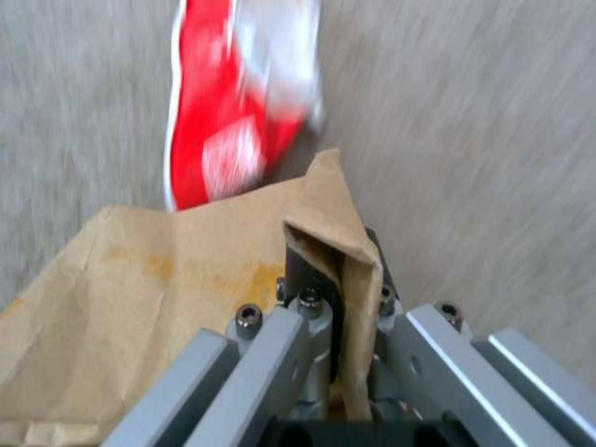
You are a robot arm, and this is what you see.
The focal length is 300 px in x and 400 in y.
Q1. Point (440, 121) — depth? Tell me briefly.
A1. Maybe 6.3 inches.

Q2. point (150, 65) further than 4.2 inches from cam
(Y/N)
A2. Y.

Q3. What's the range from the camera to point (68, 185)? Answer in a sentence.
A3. I'd estimate 8.0 inches.

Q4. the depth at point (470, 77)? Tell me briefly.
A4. Maybe 6.4 inches.

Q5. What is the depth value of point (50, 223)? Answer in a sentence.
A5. It's roughly 7.9 inches from the lens.

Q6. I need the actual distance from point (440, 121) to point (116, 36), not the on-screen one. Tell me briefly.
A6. Close to 8.9 inches.

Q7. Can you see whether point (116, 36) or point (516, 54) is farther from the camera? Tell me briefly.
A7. Point (116, 36), I'd say.

